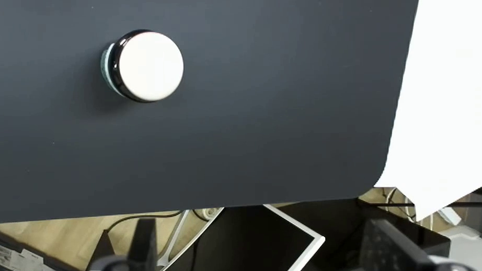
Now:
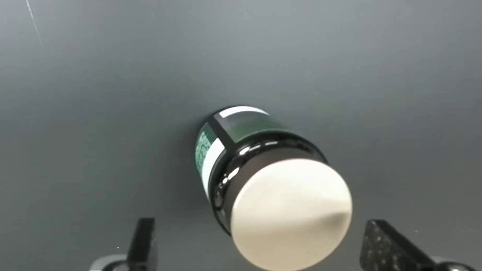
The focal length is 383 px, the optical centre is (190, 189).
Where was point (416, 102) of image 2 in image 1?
[236, 33]
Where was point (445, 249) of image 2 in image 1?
[273, 133]
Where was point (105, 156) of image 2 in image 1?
[39, 72]
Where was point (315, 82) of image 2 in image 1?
[172, 20]
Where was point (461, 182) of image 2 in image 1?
[274, 86]
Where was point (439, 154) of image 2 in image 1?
[257, 67]
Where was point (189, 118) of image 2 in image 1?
[95, 44]
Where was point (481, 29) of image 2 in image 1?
out of view
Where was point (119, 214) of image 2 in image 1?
[53, 115]
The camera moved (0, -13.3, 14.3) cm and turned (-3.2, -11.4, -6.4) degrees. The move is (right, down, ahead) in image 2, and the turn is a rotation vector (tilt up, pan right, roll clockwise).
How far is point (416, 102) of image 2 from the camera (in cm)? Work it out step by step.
In image 1: (236, 33)
Lens distortion: small
Corrected for the turn = (236, 33) rotated by (3.2, 11.4, 6.4) degrees = (339, 10)
Shift in y = 10 - 102 = -92 px
Pixels from centre = 10 - 189 = -179 px
Depth = (focal length * move down - pixels from centre * move ahead) / shift = (383 * (-13.3) - (-179) * 14.3) / (-92) = (-5093.9 - (-2559.7)) / (-92) = -2534.2 / (-92) = 27.5 cm
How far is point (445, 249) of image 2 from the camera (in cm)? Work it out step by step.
In image 1: (273, 133)
Lens distortion: small
Corrected for the turn = (273, 133) rotated by (3.2, 11.4, 6.4) degrees = (366, 121)
Shift in y = 121 - 249 = -128 px
Pixels from centre = 121 - 189 = -68 px
Depth = (focal length * move down - pixels from centre * move ahead) / shift = (383 * (-13.3) - (-68) * 14.3) / (-128) = (-5093.9 - (-972.4)) / (-128) = -4121.5 / (-128) = 32.2 cm
